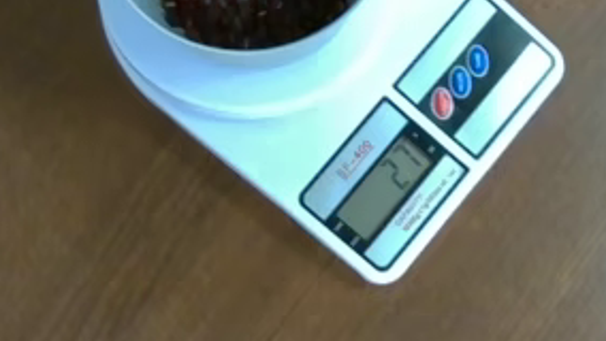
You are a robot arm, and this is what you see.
What's the distance to the spot at pixel [52, 126] from the camera position?
37.1 centimetres
Based on this photo, what's the distance between the spot at pixel [286, 261] and the spot at pixel [52, 126]?
14.0 centimetres
For this image, determine the depth of the spot at pixel [583, 167].
35.5 centimetres
distance from the spot at pixel [176, 94] to the spot at pixel [583, 167]?
20.8 centimetres
Find the depth of the spot at pixel [176, 94].
33.1 centimetres
